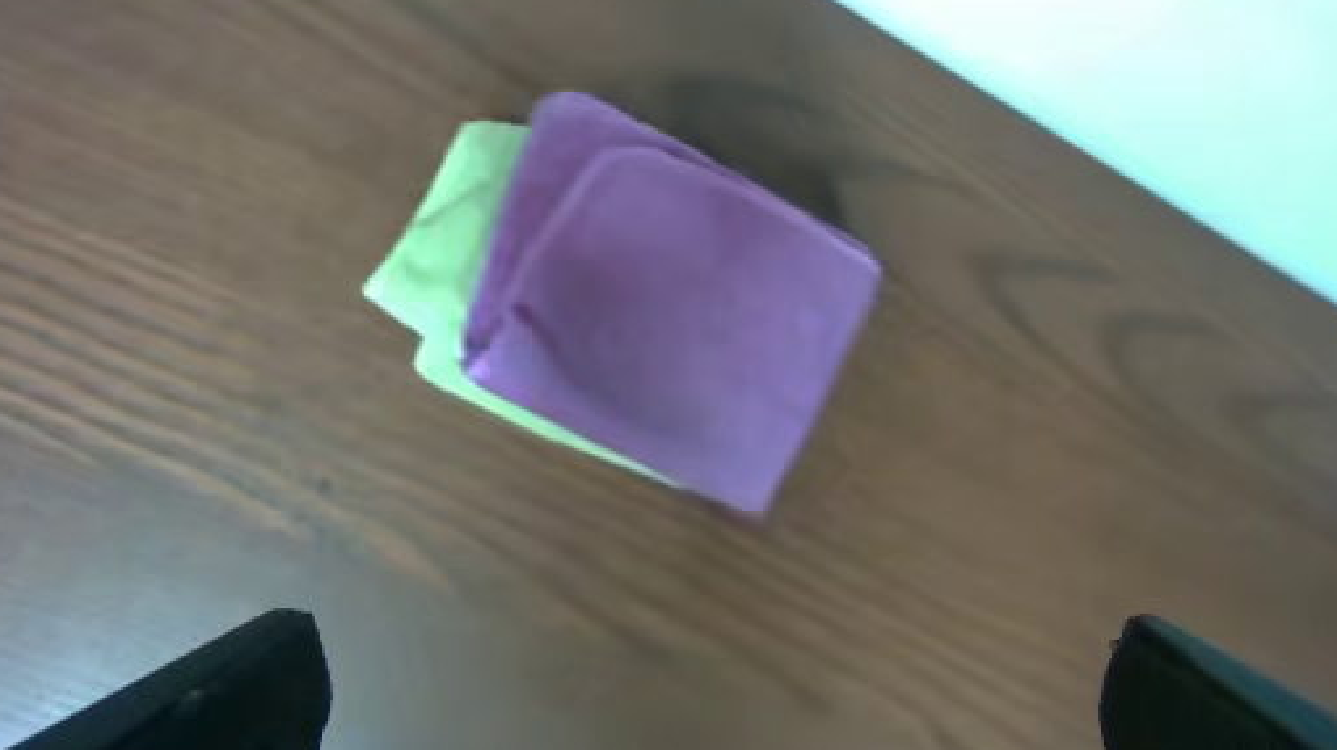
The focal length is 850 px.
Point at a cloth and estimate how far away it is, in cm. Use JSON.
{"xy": [675, 297], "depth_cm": 32.6}
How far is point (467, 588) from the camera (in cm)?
35.0
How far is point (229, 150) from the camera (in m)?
0.345
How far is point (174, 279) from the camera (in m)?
0.331
